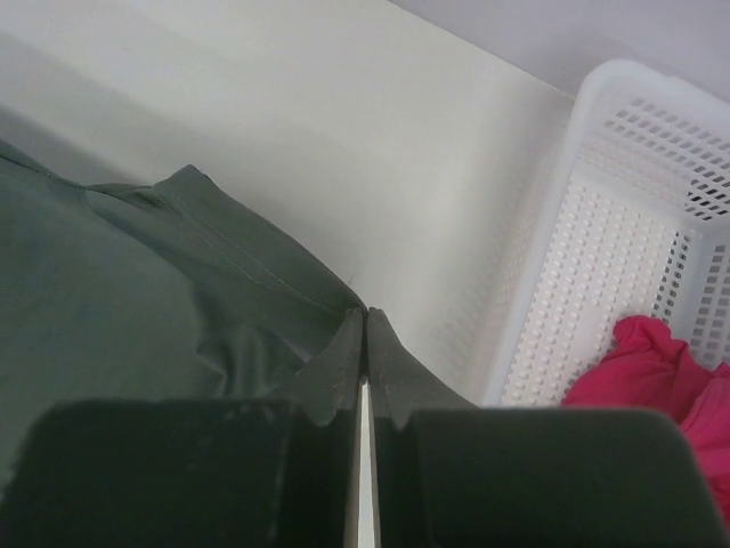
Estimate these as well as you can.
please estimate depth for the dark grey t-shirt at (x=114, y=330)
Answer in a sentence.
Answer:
The depth is 32.3 cm.
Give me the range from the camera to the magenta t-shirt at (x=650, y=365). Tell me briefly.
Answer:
Approximately 37.9 cm.
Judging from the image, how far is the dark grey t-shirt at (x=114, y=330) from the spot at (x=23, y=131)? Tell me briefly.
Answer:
Roughly 16.6 cm in a straight line.
